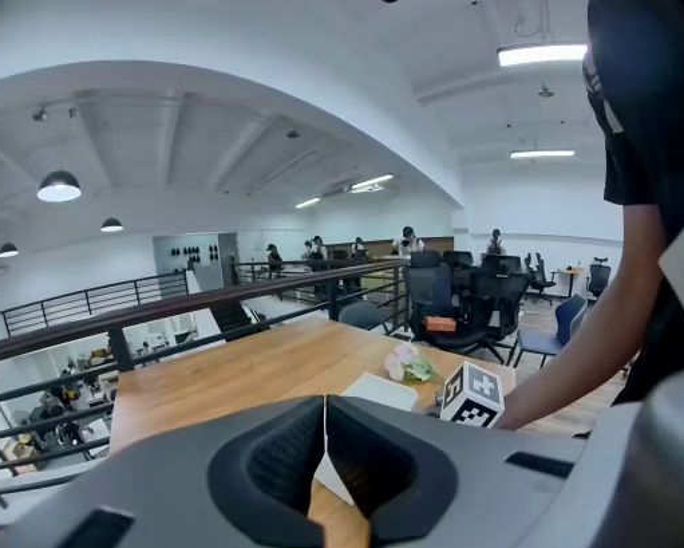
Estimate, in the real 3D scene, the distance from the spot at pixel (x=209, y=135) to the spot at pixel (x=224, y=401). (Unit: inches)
202.7 inches.
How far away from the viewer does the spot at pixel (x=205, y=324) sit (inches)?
133.2 inches.
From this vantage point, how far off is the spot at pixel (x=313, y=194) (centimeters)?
645.9 centimeters.
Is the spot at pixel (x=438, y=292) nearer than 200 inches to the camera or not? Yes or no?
Yes.
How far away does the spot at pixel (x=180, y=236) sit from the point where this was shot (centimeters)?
533.1 centimeters.
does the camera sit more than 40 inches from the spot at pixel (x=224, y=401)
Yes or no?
No.
